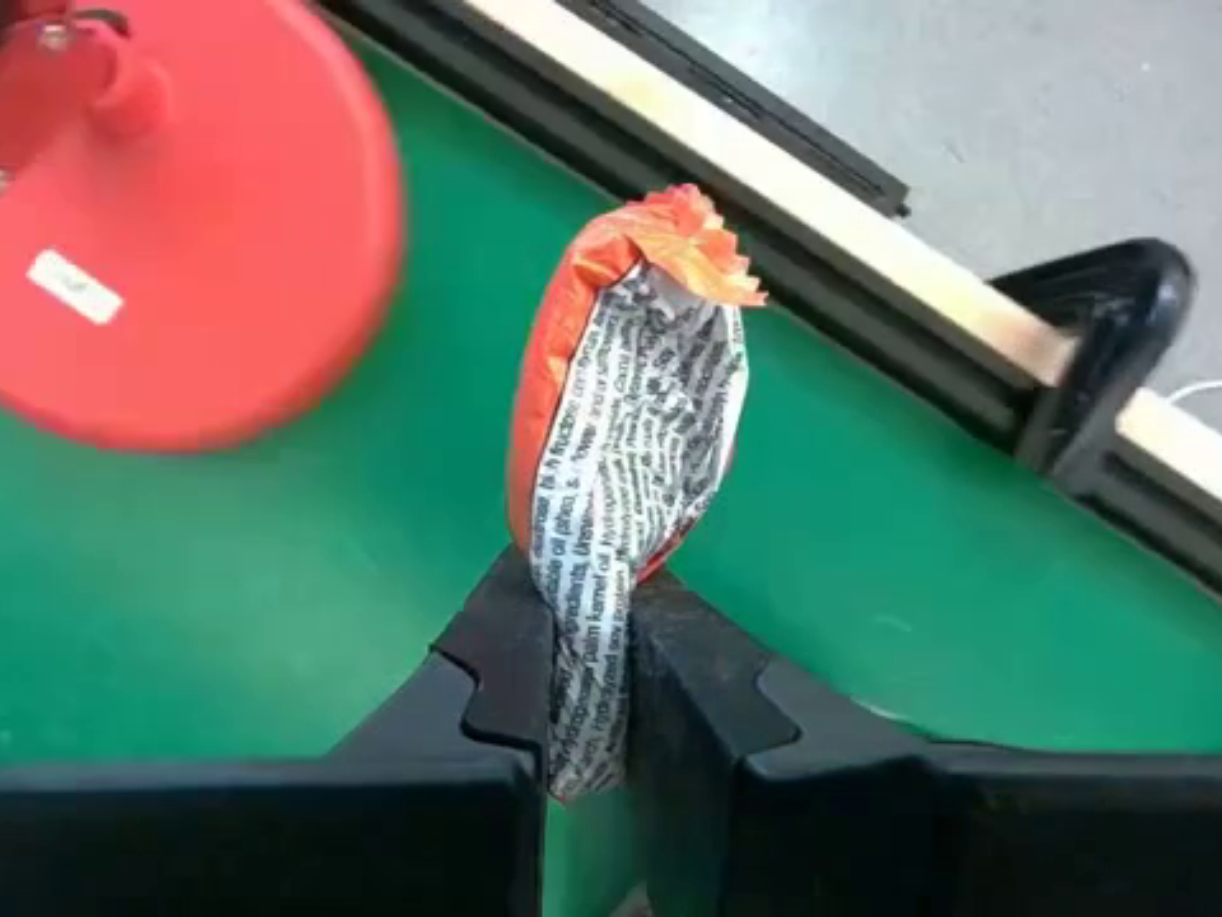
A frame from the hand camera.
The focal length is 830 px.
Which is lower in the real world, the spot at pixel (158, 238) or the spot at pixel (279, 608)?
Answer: The spot at pixel (279, 608)
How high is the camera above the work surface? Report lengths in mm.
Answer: Approx. 263 mm
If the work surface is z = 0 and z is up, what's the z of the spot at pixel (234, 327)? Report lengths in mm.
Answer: Approx. 29 mm
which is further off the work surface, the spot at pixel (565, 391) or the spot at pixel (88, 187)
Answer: The spot at pixel (565, 391)
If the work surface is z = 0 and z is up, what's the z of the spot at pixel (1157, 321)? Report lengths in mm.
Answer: Approx. 38 mm
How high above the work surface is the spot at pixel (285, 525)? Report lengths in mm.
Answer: Approx. 0 mm
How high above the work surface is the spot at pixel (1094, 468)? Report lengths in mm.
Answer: Approx. 21 mm
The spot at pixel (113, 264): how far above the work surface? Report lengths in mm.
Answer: Approx. 29 mm
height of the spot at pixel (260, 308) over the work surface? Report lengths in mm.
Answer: Approx. 29 mm
